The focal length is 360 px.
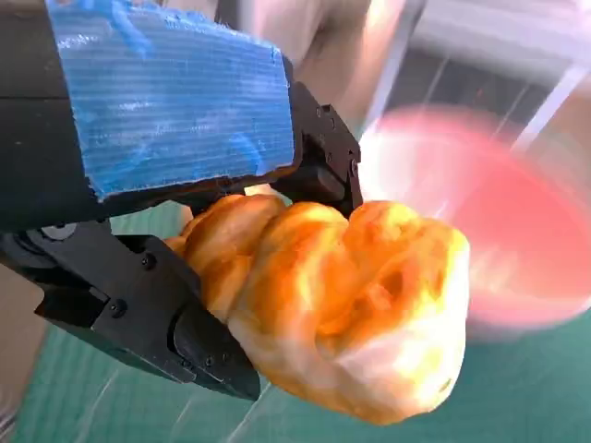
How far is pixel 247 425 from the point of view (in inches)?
9.01

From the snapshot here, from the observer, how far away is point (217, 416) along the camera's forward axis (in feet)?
0.751

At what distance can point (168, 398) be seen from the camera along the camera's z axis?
0.231 meters

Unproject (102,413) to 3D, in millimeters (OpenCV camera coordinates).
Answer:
(-117, 116, 219)

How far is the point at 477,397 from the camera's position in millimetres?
267

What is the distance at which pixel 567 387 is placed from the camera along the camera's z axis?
285mm

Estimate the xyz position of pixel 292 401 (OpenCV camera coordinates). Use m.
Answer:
(-0.001, 0.120, 0.243)

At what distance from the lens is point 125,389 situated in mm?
231

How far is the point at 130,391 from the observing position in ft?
0.754

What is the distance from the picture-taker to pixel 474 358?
28.8cm

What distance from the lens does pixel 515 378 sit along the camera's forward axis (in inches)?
11.11
